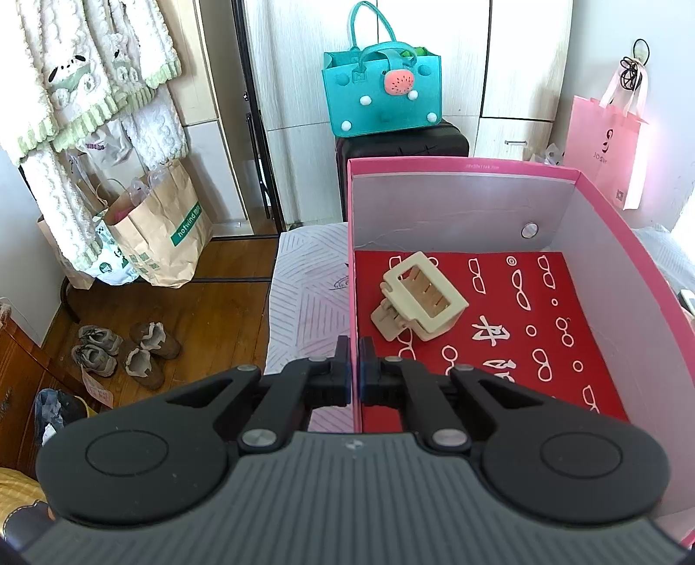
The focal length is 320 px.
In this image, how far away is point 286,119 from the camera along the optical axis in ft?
2.904

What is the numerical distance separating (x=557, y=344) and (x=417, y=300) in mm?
121

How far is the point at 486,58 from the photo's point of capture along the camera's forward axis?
2.600ft

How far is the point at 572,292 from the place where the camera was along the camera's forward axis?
9.26 inches

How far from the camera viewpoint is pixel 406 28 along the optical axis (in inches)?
28.22

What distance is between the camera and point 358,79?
65.9cm

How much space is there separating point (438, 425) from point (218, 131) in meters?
1.130

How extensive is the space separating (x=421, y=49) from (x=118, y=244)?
3.353 ft

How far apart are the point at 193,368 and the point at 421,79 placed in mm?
1064

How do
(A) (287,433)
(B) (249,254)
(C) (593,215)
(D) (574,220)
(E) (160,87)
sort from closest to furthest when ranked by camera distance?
(A) (287,433) → (C) (593,215) → (D) (574,220) → (E) (160,87) → (B) (249,254)

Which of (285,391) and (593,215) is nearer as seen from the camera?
(285,391)

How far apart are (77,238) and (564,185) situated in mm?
896

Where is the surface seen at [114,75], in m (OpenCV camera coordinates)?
(-0.574, -0.468, 0.518)

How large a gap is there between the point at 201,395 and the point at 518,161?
0.250m

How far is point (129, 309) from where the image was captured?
1.078m

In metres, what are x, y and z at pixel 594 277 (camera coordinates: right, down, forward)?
(0.197, 0.006, 0.210)

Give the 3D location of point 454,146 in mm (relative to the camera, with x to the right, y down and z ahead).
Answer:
(275, -328, 796)

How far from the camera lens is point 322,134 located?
3.057 feet

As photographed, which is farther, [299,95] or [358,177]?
[299,95]

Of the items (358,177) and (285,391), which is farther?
(358,177)

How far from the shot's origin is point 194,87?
0.829m

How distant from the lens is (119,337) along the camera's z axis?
3.096 ft

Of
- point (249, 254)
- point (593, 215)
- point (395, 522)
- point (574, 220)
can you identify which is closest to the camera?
point (395, 522)
